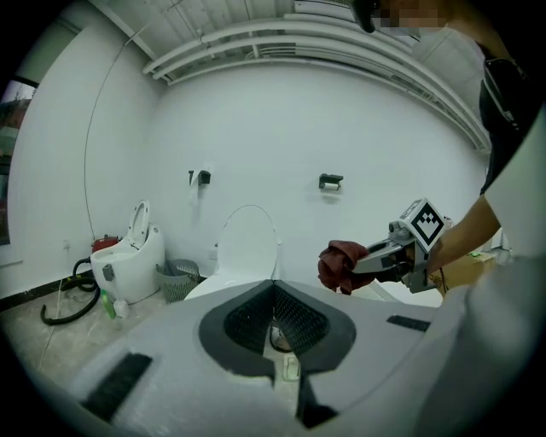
In this image, the point at (190,238) is behind the toilet at pixel (246,247) by roughly 0.421 metres.
The difference in camera distance, the point at (161,195) minus the point at (323,178), is 0.224 metres.
Measured from the camera, the point at (339,286) is 0.224 metres away.
